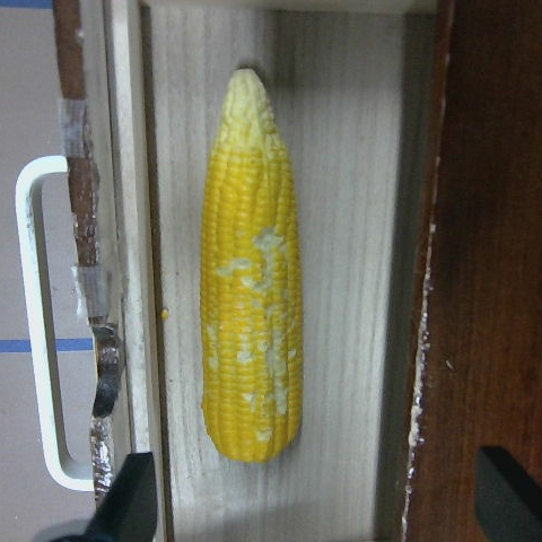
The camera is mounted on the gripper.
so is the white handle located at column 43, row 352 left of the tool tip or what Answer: yep
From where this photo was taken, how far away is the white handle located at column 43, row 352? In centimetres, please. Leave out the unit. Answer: 25.0
